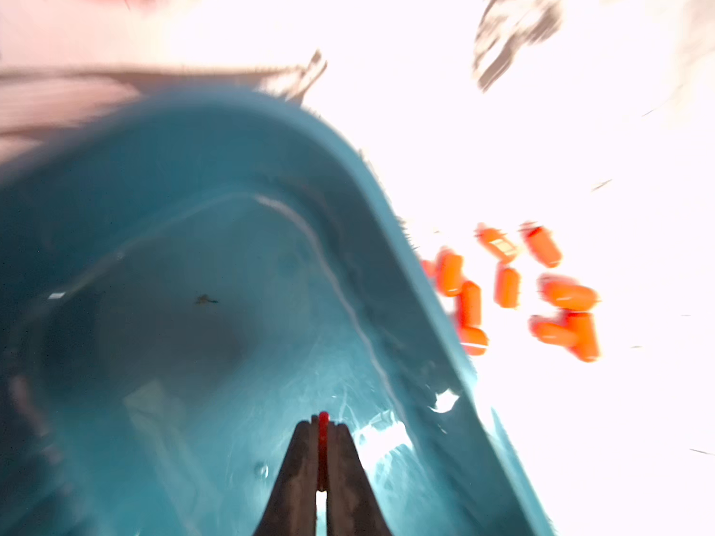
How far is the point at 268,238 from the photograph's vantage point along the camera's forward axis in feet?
0.45

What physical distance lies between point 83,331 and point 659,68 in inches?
11.73

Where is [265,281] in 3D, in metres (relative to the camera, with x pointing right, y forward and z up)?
(-0.041, 0.138, -0.005)

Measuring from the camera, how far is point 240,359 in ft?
0.44

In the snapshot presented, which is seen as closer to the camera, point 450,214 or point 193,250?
point 193,250

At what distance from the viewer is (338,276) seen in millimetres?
145

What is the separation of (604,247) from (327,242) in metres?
0.14

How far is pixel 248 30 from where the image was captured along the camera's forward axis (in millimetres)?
134

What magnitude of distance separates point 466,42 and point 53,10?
181 millimetres

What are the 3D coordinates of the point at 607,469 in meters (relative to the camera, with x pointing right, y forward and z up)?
(0.123, 0.177, -0.094)

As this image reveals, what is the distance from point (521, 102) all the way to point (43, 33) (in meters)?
0.21

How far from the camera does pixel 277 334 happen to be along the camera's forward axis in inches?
5.47

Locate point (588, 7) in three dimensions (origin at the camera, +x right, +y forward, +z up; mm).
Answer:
(114, 172, 122)

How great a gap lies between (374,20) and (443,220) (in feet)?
0.30

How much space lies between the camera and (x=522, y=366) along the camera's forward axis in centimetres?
16.6

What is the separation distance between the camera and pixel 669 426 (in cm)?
18.5

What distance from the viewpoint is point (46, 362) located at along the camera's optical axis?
0.387 feet

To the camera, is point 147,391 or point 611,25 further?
point 611,25

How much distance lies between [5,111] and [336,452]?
0.17 meters

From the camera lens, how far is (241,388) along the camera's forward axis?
0.14 m
